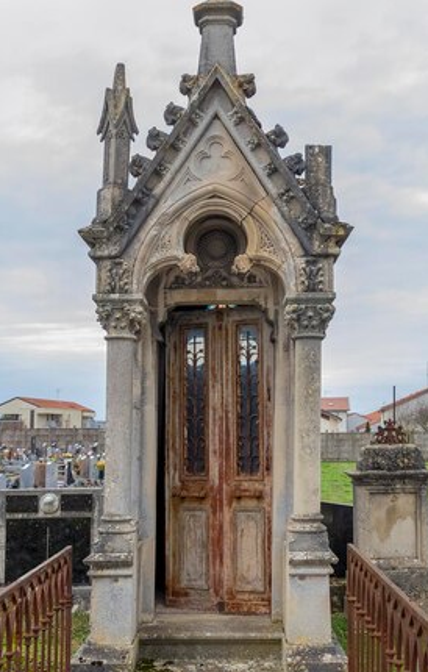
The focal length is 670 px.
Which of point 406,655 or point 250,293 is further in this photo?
point 250,293

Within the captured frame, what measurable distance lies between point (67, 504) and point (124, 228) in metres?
4.26

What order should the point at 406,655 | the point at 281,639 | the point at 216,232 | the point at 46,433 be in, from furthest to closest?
1. the point at 46,433
2. the point at 216,232
3. the point at 281,639
4. the point at 406,655

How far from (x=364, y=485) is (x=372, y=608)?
3.64m

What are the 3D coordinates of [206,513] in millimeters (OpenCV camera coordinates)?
(-64, 1617, 6052)

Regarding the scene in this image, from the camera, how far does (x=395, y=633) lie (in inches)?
144

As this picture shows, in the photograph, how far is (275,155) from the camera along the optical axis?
18.2ft

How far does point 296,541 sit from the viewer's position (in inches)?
201

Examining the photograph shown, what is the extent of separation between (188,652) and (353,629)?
4.46 ft

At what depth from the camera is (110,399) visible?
5.38 metres

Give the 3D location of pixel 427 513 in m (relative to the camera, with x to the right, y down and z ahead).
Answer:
(2.50, 2.08, 7.79)

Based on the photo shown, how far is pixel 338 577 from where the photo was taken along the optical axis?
8060mm

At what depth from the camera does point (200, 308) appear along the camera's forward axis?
6.37 metres

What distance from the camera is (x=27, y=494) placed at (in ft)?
27.5

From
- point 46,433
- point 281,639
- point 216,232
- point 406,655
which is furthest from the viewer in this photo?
point 46,433

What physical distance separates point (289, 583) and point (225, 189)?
3188 millimetres

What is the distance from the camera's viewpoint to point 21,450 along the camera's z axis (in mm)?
36720

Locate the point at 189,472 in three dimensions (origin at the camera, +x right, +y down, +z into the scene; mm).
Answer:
(-224, 1265, 6161)

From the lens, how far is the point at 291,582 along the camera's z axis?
199 inches

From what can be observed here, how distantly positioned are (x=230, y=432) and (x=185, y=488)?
26.4 inches

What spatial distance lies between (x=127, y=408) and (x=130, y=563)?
1.20 meters

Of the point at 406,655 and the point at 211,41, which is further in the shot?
the point at 211,41

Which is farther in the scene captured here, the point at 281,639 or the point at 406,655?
the point at 281,639
